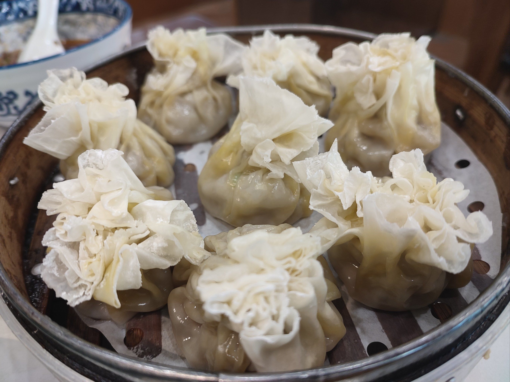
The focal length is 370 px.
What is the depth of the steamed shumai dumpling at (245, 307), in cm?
11.9
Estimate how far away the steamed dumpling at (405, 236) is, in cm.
13.2
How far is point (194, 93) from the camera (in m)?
0.189
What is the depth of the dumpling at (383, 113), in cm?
18.7
